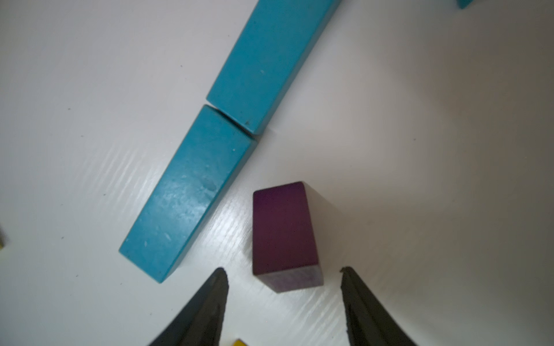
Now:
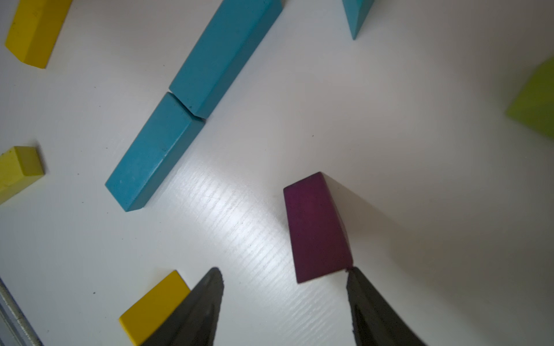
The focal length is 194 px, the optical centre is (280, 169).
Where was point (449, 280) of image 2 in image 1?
out of view
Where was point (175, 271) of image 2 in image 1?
[238, 339]
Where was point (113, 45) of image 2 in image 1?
[93, 41]
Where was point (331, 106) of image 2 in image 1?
[435, 101]
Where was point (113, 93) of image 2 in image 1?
[105, 114]
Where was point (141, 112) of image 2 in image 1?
[155, 136]
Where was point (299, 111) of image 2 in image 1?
[393, 112]
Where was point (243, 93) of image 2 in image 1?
[313, 95]
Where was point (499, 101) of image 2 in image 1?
out of view
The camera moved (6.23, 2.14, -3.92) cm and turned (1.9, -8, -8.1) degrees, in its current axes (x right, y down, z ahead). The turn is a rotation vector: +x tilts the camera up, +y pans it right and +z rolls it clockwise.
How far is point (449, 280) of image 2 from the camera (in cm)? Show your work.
Same point in image 1: out of view, so can't triangulate
Depth ≈ 11.7 cm
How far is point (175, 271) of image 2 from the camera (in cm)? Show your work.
Same point in image 1: (238, 339)
Lens distortion: small, but non-square pixels can throw off triangulation
Depth ≈ 15.7 cm
